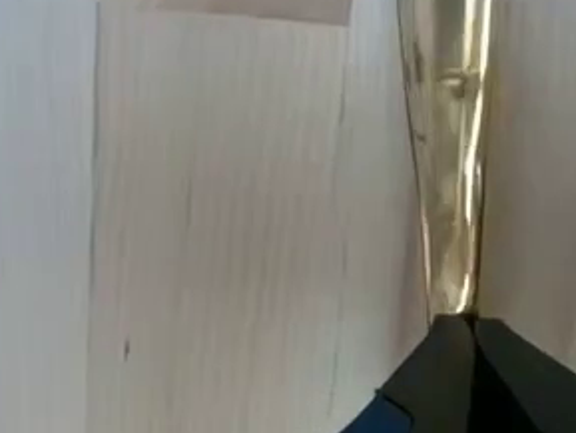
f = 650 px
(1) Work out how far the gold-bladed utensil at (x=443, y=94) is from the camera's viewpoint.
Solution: Its depth is about 10.9 cm.
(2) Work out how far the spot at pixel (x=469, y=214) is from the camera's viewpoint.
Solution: Its depth is about 11.0 cm.
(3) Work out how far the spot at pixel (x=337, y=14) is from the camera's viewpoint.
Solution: Its depth is about 11.3 cm.
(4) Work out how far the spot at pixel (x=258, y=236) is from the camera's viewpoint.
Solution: Its depth is about 12.3 cm.
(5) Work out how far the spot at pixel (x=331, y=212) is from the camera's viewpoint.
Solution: Its depth is about 11.8 cm.
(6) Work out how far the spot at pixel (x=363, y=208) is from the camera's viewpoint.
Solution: Its depth is about 11.6 cm.
